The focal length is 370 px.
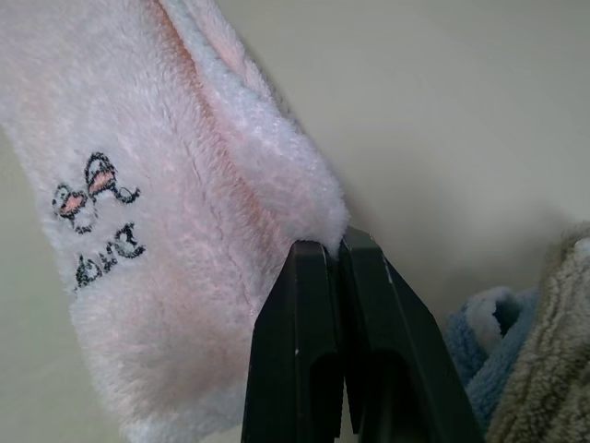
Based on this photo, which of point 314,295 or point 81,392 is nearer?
point 314,295

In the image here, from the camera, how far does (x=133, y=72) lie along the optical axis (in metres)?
0.116

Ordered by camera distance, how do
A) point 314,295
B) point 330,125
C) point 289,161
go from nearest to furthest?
point 314,295 < point 289,161 < point 330,125

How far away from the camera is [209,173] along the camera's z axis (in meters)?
0.102

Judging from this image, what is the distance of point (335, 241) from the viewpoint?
8.2 centimetres

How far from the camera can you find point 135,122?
0.113 meters

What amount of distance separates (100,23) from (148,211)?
7.1cm

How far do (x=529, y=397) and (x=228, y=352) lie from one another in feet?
0.225

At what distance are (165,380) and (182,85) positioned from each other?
0.085 m

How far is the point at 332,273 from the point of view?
77 mm

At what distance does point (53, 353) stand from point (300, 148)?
0.091m

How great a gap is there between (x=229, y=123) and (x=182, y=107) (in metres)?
0.019

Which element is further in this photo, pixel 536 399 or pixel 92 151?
pixel 92 151

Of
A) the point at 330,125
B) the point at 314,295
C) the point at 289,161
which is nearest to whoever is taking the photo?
the point at 314,295

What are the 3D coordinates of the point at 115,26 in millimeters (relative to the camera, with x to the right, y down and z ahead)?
(-59, -66, 122)

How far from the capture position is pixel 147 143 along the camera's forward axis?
110 mm

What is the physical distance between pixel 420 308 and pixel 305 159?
0.044 metres

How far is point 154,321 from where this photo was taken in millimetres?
101

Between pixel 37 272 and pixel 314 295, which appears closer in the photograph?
pixel 314 295

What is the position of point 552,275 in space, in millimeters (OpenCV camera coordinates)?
(65, 13, 89)

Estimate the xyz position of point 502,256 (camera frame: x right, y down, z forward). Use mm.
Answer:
(87, 14, 149)

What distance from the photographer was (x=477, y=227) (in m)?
0.153

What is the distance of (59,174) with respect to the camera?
11.8 cm
